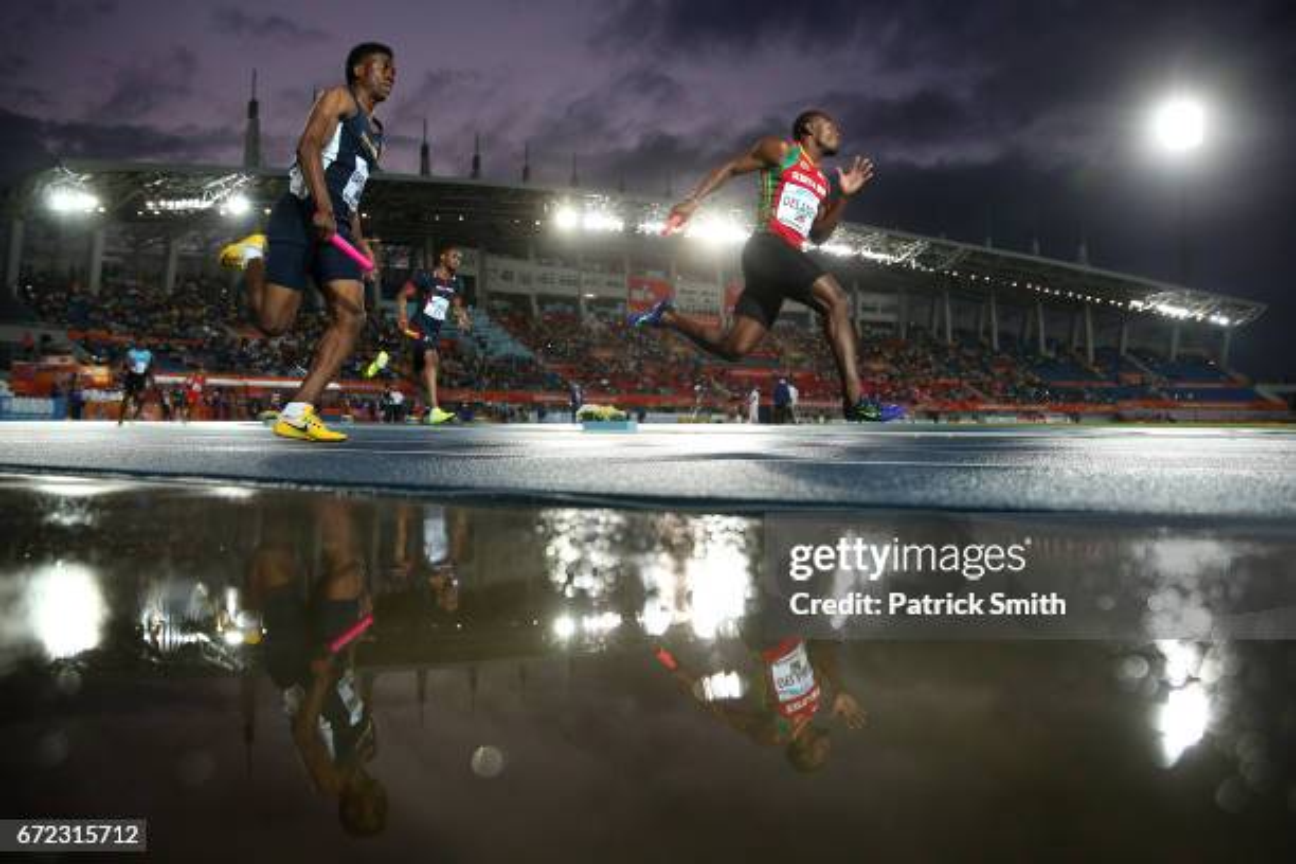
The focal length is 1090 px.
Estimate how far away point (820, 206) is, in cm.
576.2
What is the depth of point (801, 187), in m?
5.621
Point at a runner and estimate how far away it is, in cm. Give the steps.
Pixel: (314, 229)
Endpoints: (284, 437), (356, 47)
Size in pixels = sqrt((356 - 284)^2 + (437 - 47)^2) = 397 px
Real size ≈ 174.2 cm
Depth = focal length * real size / size in pixels = 1090 * 174.2 / 397 = 478.3 cm
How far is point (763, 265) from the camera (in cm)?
556.1
